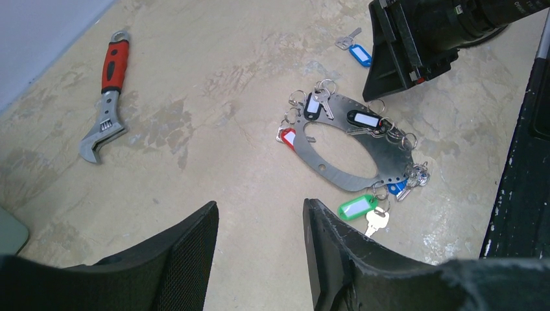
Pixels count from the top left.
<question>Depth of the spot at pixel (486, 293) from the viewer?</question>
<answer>3.3 centimeters</answer>
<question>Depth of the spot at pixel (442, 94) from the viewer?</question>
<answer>38.4 centimeters</answer>
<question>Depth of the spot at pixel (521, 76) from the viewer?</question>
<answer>38.2 centimeters</answer>
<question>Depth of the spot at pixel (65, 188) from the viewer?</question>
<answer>38.5 centimeters</answer>
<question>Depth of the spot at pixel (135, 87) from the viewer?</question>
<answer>44.6 centimeters</answer>
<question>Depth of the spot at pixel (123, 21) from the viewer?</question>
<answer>51.5 centimeters</answer>
